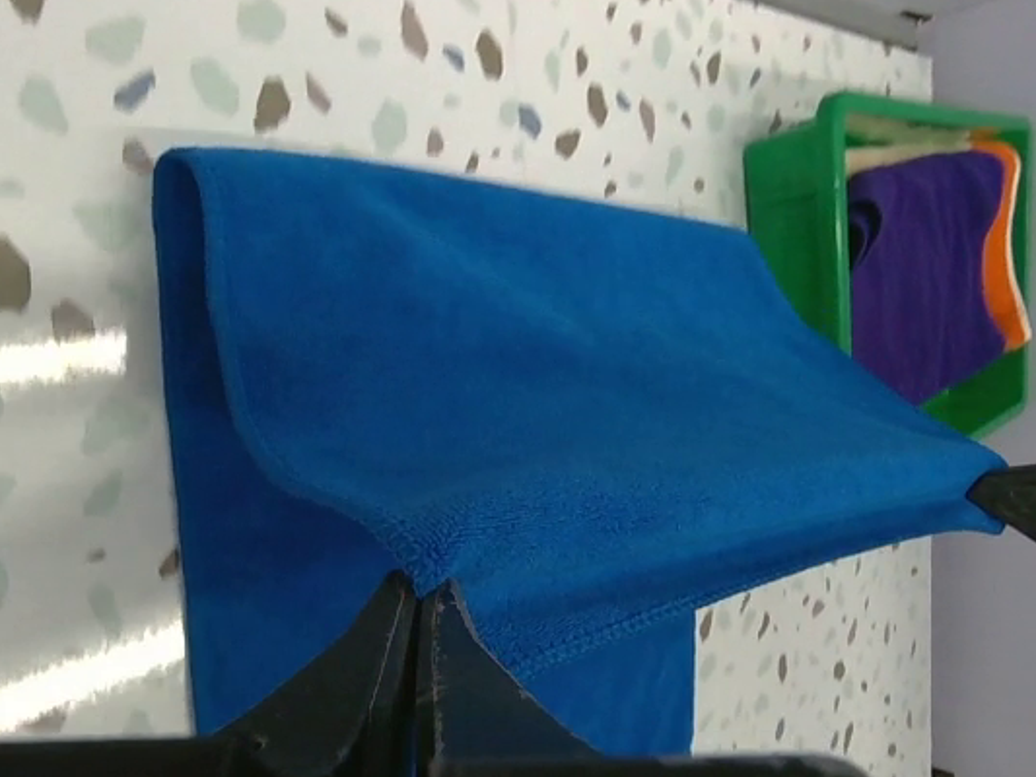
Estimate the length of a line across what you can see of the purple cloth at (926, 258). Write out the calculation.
True span ≈ 17.2 cm
Edges: (926, 158), (926, 399)
Apparent span = 399 - 158 = 241 px
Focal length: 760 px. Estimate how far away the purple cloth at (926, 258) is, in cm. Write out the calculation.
Depth = focal length · true span / apparent span = 760 · 17.2 / 241 = 54.2 cm
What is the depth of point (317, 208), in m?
0.26
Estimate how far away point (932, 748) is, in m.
0.79
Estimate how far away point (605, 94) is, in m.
0.37
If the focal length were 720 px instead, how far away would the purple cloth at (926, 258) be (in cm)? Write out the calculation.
Depth = focal length · true span / apparent span = 720 · 17.2 / 241 = 51.4 cm
